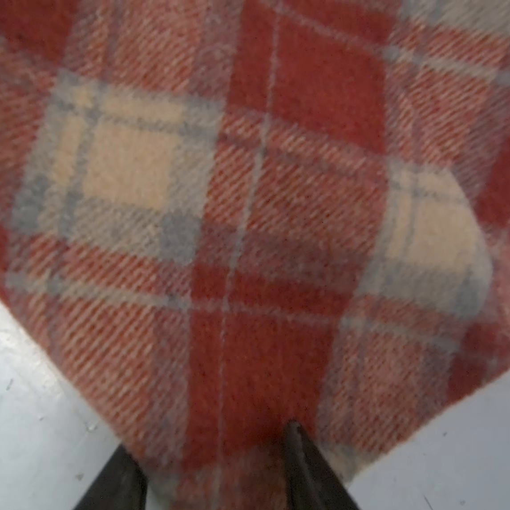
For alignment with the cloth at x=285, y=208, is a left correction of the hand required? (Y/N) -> N
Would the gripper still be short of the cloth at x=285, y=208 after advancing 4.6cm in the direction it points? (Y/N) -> N
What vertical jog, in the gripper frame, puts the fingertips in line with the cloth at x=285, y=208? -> 6.3cm up
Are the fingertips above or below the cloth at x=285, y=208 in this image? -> below
